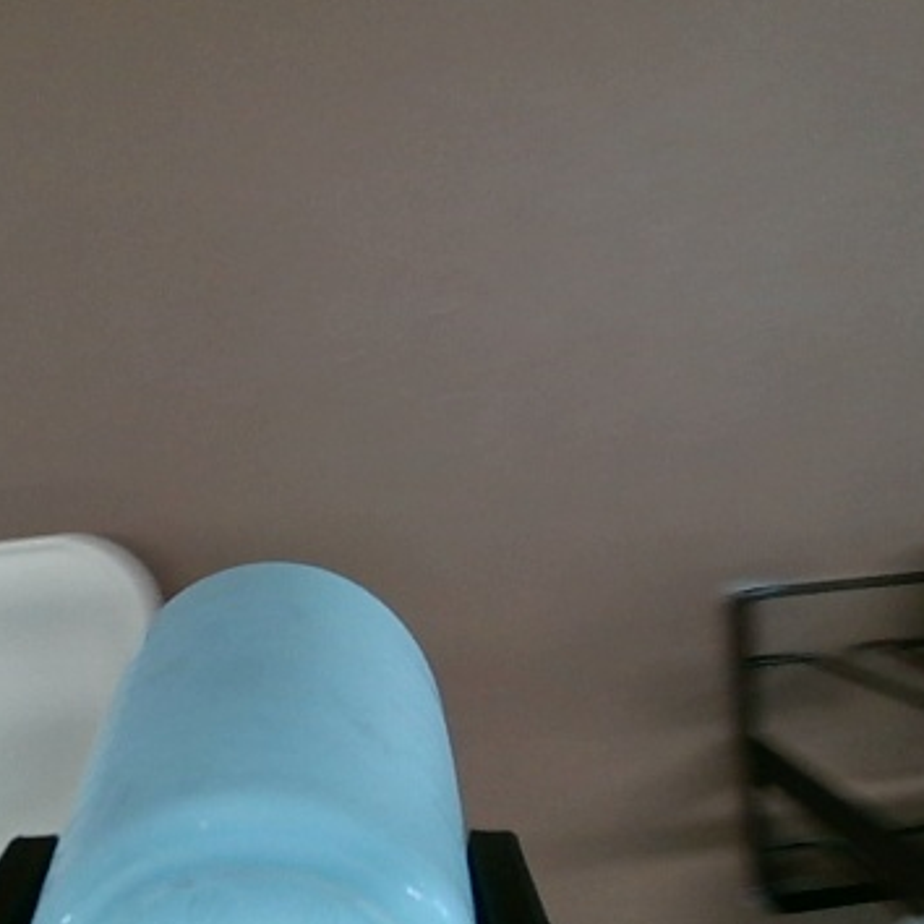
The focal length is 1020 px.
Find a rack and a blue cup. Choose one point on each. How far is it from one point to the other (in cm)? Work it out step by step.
Rack: at (922, 747), depth ≈ 40.3 cm
Blue cup: at (257, 865), depth ≈ 12.5 cm
Offset across the image ≈ 25.4 cm
Depth offset = 40.3 - 12.5 = 27.8 cm
Distance = sqrt(offset across the image^2 + depth offset^2) = sqrt(25.4^2 + 27.8^2) = 37.7 cm
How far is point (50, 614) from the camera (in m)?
0.39
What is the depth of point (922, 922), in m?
0.31
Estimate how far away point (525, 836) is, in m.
0.40
